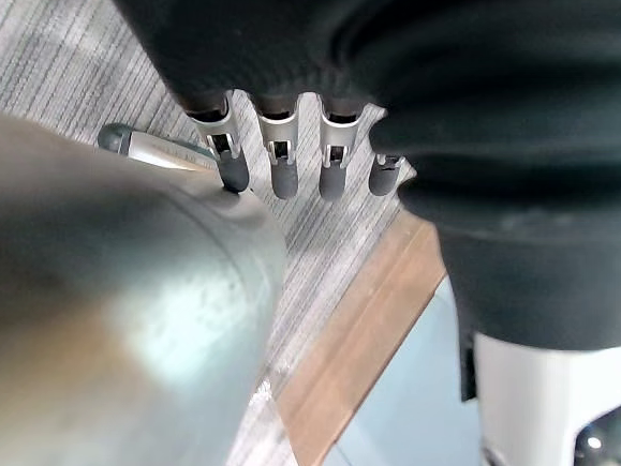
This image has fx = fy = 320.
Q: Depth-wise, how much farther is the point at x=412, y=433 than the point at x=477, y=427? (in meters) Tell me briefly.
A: 0.062 m more distance.
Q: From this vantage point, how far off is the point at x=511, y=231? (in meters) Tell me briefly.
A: I'd estimate 0.054 m.
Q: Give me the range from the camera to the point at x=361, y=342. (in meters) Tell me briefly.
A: 0.587 m or so.
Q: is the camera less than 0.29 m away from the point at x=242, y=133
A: nope
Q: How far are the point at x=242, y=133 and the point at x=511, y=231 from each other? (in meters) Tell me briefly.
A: They're about 0.510 m apart.
